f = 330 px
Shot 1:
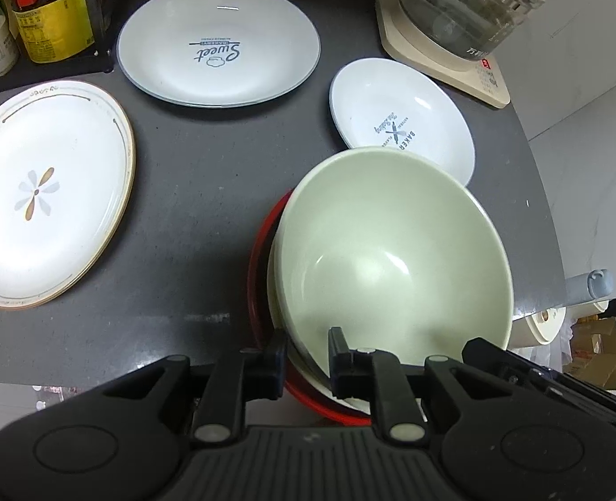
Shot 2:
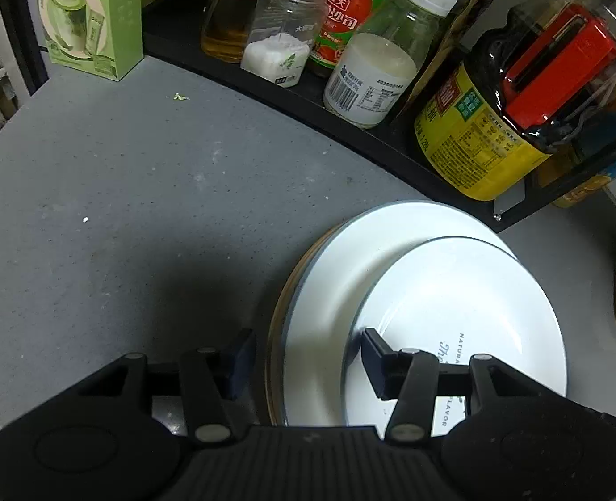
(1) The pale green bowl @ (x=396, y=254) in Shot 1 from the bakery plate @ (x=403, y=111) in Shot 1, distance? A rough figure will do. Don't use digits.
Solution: twenty centimetres
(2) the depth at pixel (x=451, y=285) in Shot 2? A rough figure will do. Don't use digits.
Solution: nineteen centimetres
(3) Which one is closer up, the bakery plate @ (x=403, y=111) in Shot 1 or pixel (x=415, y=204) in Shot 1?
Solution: pixel (x=415, y=204) in Shot 1
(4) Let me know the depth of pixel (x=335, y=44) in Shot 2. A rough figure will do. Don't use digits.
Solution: twenty-three centimetres
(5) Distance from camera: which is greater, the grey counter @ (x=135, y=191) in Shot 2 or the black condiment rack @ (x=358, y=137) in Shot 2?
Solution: the black condiment rack
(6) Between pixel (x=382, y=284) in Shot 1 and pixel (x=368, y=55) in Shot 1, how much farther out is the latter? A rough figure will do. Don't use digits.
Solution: thirteen centimetres
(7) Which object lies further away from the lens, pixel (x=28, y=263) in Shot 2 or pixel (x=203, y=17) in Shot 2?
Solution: pixel (x=203, y=17) in Shot 2
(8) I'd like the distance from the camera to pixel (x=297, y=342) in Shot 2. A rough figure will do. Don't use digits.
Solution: fifteen centimetres
